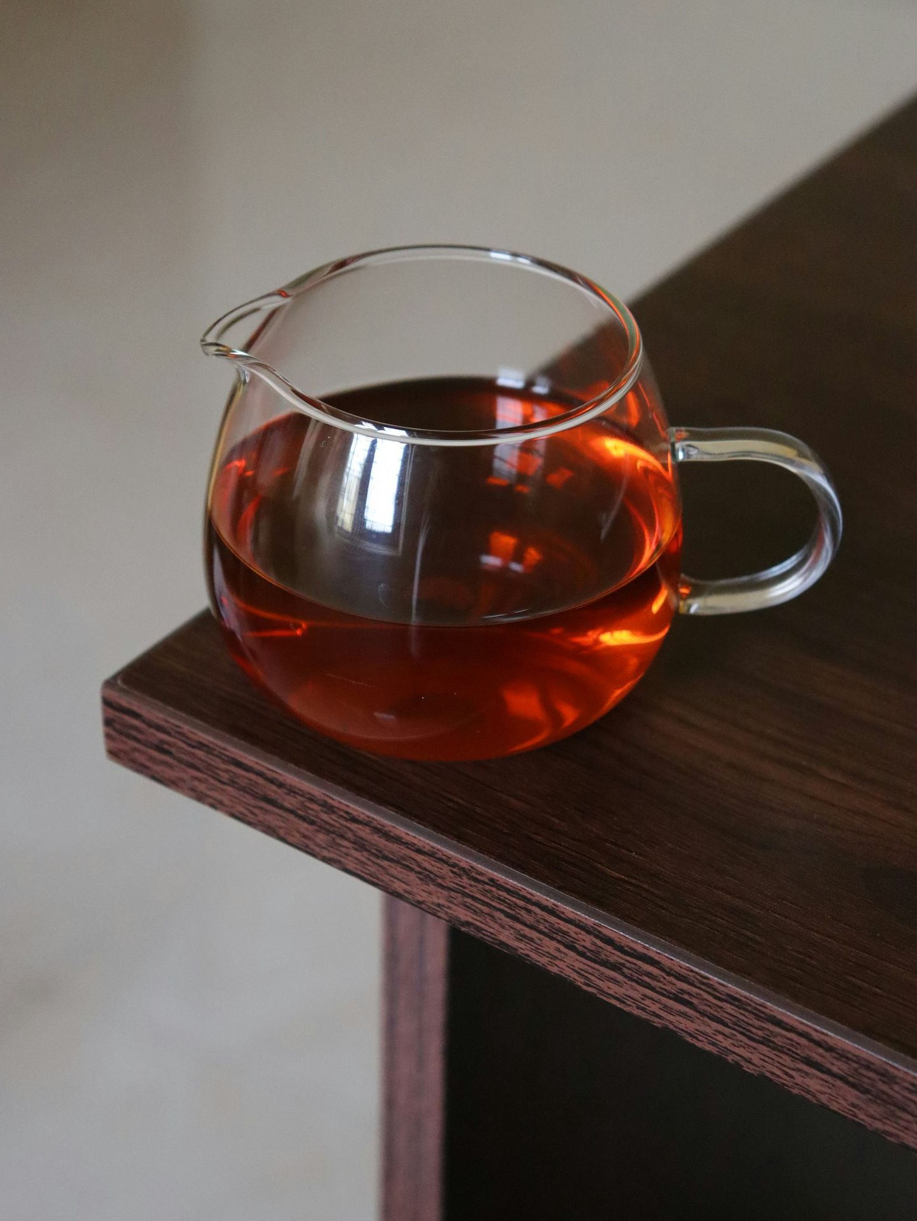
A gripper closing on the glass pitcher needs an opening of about 11 centimetres.
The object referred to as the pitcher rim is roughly 8 centimetres long.
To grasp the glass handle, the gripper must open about 3 centimetres.
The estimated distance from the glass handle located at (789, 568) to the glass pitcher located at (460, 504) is 8 centimetres.
